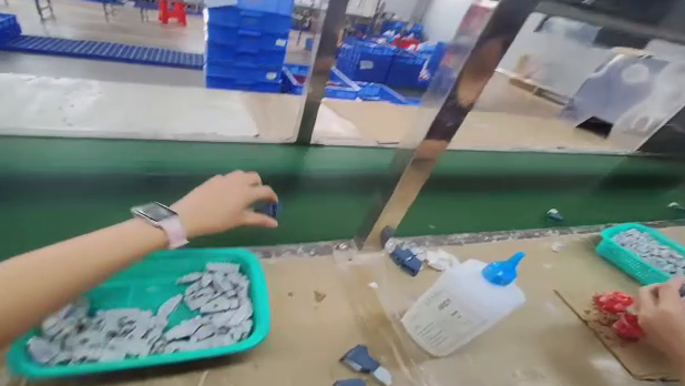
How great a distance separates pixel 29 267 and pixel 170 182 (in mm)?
455

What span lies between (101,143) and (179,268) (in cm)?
47.6

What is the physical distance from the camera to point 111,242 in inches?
11.20

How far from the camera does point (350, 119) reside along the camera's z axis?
1073mm

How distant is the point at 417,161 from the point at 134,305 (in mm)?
385

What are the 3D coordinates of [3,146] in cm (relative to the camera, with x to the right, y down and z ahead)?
(-65.1, -11.8, 64.4)

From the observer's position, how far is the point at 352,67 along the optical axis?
11.647ft

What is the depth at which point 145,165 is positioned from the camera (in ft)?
2.229

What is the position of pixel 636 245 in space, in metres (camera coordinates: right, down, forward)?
(0.563, 0.133, 0.710)

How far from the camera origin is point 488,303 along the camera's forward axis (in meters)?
0.346

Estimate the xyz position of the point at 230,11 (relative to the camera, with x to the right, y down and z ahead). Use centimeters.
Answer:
(-54.0, -115.1, 166.2)

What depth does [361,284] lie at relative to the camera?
1.629ft

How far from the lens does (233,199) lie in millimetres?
396

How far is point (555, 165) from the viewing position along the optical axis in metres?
1.318

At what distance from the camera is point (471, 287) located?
1.159ft
